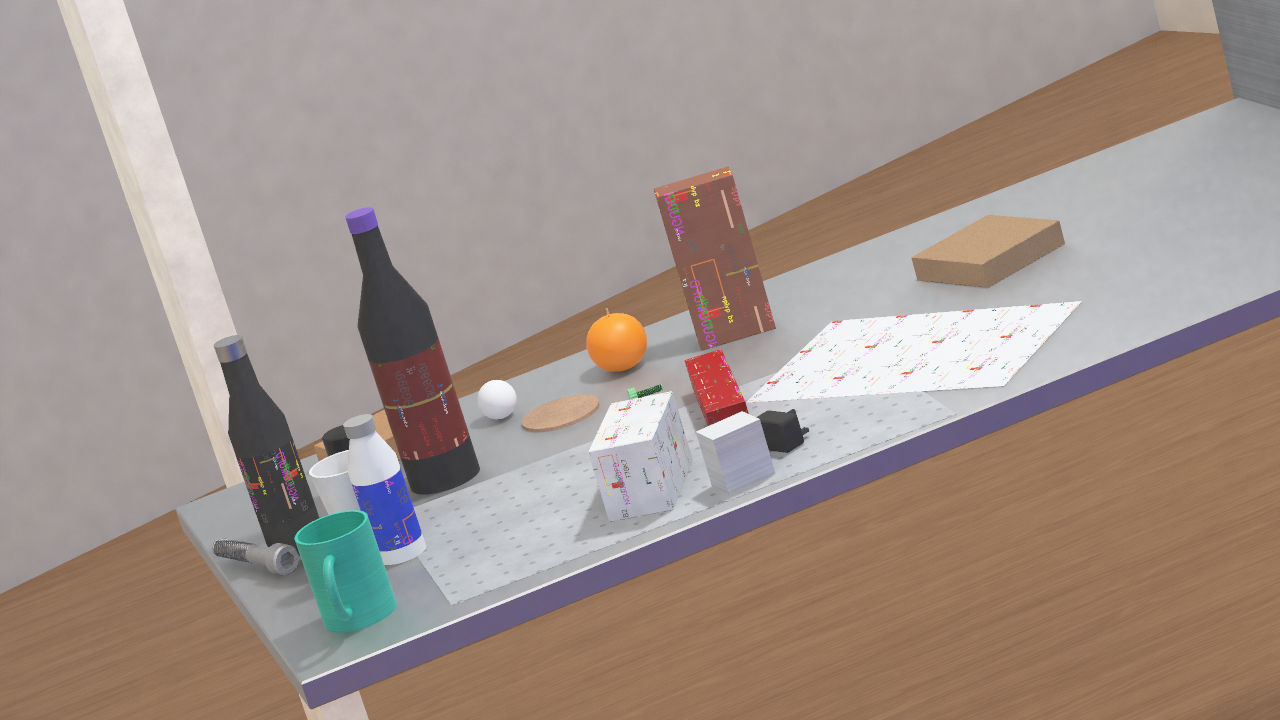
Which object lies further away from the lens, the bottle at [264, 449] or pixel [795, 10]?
Pixel [795, 10] lies farther out.
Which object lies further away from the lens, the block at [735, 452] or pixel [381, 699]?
Pixel [381, 699] lies farther out.
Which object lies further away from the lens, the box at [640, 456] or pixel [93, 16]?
Pixel [93, 16] lies farther out.
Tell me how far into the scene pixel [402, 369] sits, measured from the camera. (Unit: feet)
It's roughly 11 feet from the lens.
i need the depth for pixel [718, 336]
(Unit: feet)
Roughly 11 feet.
